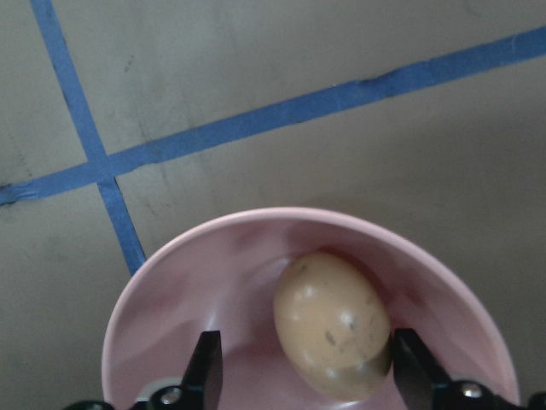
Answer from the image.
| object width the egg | 40 millimetres |
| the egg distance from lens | 137 millimetres |
